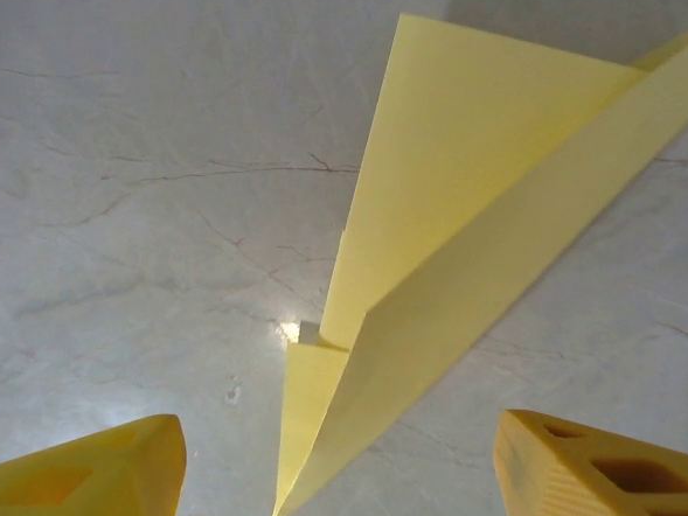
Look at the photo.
The segment joining the surface at <37, 332> and the surface at <657, 217> has a length of 21.6 centimeters.
Going straight from the surface at <124, 492> to the surface at <569, 221> covers 11.7 centimeters.
In this image, the depth of the surface at <618, 348> is roughly 13.6 centimeters.
Measured from the camera, the surface at <611, 168> is 11.7 centimeters away.
